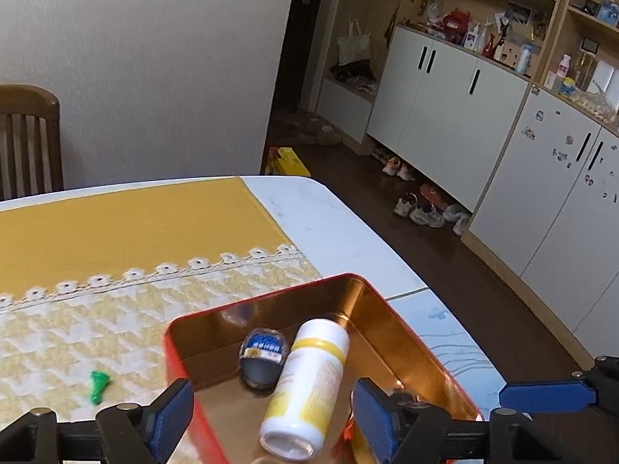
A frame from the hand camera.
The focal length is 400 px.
**Find the true width of the small bottle at x=294, y=429. In cm, please.**
4.3 cm.

**Guess how far the small bottle at x=294, y=429 is from the lens. In cm, please.**
24.5 cm.

